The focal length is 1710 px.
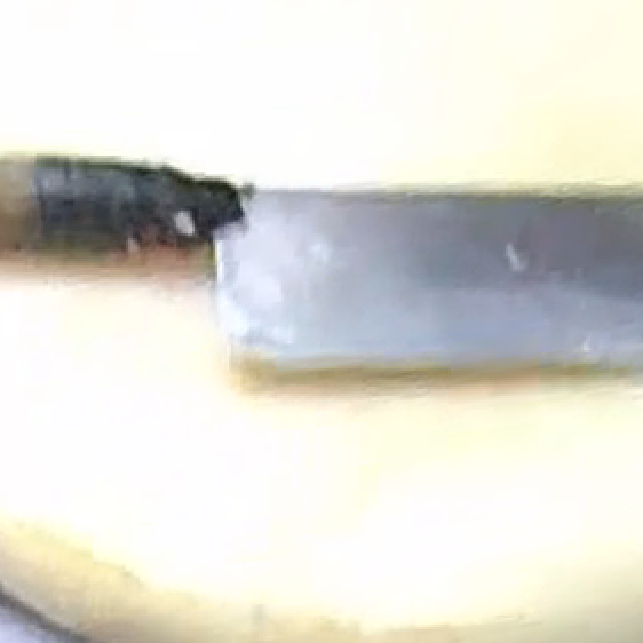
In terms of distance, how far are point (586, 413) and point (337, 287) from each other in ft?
0.280

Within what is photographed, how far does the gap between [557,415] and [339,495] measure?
7.1 cm

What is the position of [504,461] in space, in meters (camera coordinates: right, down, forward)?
(0.056, 0.043, 0.528)

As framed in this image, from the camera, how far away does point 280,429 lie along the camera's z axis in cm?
53.0

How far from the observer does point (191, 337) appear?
1.753 feet

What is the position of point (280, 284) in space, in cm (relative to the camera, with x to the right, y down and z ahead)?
(-1.3, -1.1, 53.0)

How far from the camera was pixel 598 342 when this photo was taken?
53.0 cm

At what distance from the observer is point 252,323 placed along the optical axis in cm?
51.7

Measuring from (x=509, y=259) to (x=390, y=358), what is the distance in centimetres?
5.8

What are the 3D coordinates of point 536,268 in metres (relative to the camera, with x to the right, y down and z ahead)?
(0.068, -0.017, 0.551)

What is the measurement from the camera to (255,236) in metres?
0.543

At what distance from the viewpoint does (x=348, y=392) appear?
20.72 inches

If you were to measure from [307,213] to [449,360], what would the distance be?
2.73 inches

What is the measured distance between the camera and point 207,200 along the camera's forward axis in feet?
1.793

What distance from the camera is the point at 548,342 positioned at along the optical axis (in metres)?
0.530

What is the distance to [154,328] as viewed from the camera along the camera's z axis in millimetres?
538
